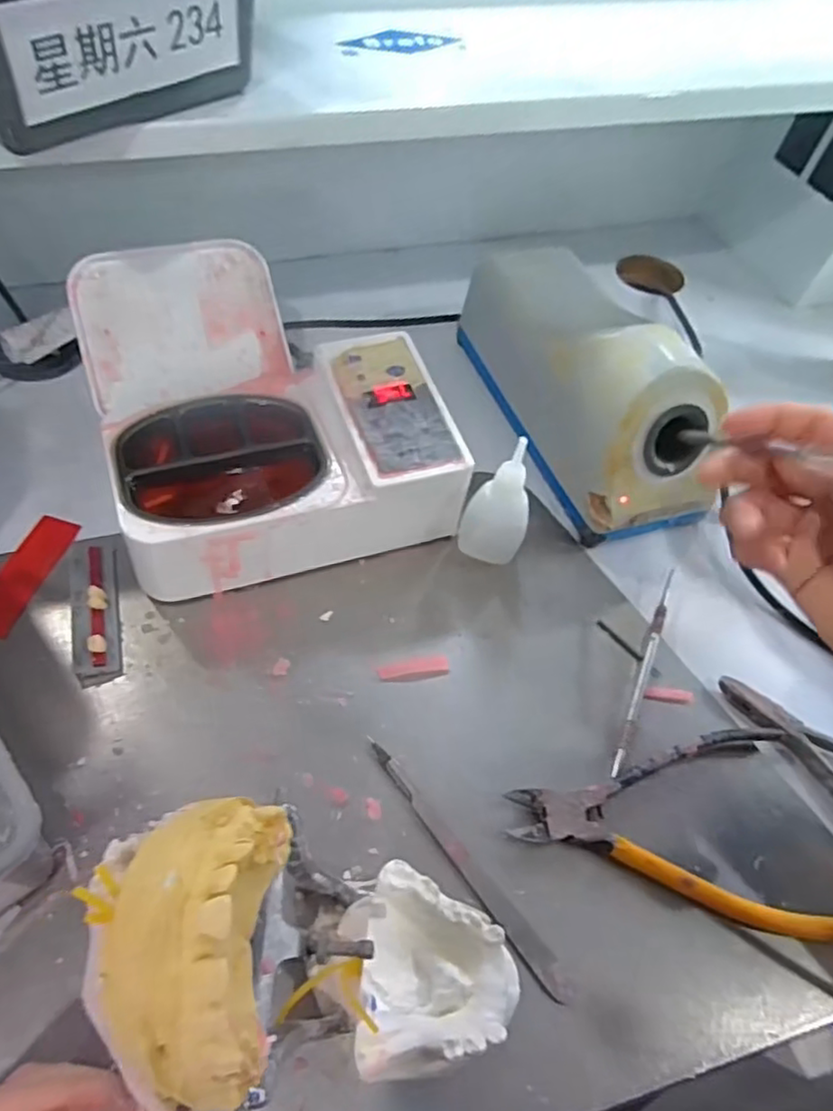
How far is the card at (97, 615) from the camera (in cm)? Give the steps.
Opposite edges: (92, 542), (98, 685)
Physical size ≈ 7.7 cm
Apparent size = √((98 − 92)² + (685 − 542)²) = 143 px
Focal length ≈ 640 px
Depth = focal length × physical size / apparent size = 640 × 7.7 / 143 = 34.5 cm
